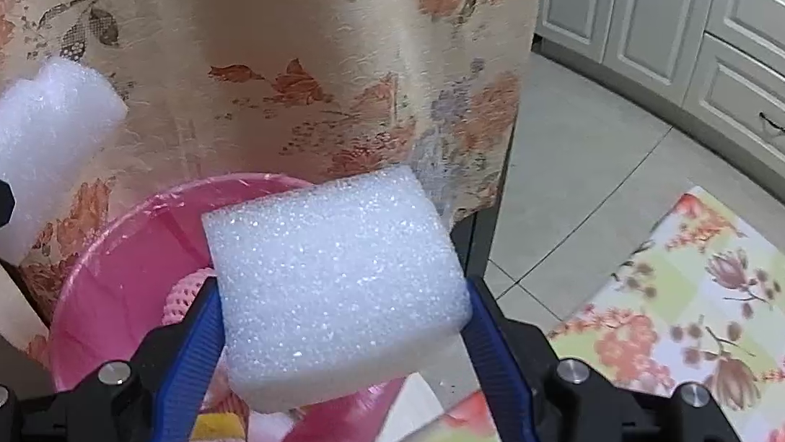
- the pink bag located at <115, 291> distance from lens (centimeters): 31
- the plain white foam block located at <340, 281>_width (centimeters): 6
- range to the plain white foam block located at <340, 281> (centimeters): 11
